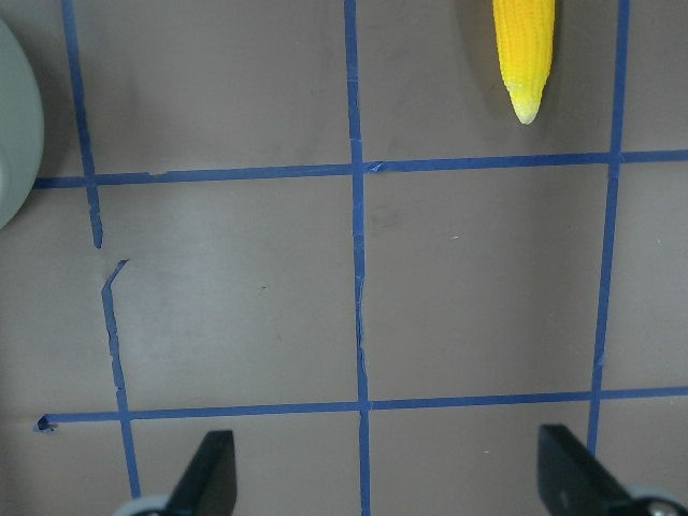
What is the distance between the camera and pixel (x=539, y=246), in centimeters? I'd say 47.4 cm.
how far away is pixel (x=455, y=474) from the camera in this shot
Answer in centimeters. Estimated at 52.9 cm.
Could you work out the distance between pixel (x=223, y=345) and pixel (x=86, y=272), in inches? Approximately 5.8 in.
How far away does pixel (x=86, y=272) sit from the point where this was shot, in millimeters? I'd say 475 mm.
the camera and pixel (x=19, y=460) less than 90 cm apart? Yes.
